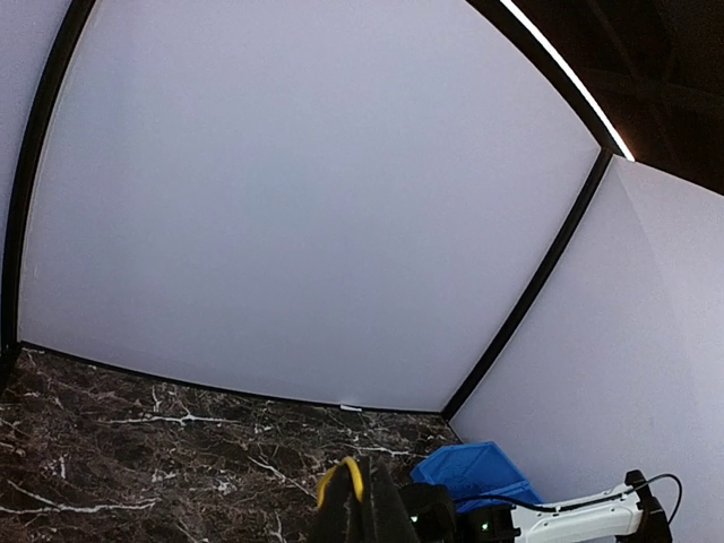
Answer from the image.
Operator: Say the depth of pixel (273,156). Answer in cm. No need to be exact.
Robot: 63 centimeters.
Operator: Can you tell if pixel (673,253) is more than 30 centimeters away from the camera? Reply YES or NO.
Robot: YES.
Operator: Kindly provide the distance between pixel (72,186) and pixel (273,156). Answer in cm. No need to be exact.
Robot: 35 centimeters.
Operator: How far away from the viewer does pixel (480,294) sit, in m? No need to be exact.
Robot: 0.99 meters.
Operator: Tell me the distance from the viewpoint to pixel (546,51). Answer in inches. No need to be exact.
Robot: 94 inches.
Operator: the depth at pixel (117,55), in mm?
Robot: 452 millimeters.
